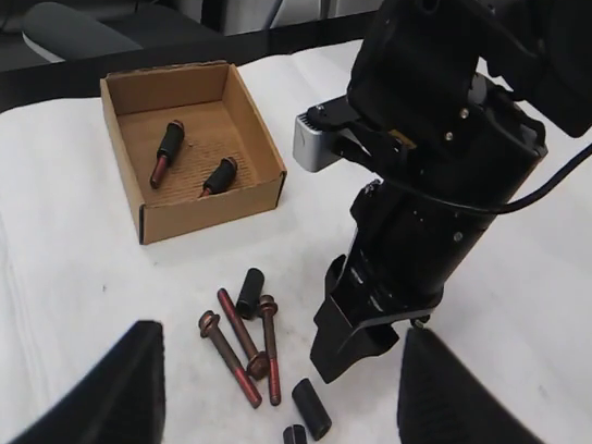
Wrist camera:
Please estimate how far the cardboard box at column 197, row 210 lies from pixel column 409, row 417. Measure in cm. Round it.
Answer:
Just about 34 cm.
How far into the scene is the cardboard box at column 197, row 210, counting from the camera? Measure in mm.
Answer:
Around 433 mm.
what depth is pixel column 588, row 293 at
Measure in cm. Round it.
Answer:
Estimated at 51 cm.
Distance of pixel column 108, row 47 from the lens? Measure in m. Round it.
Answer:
Somewhere near 0.59 m.
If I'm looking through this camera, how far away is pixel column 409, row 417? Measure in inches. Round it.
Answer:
Pixel column 409, row 417 sits about 4 in away.
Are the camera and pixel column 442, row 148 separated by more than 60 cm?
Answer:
No.
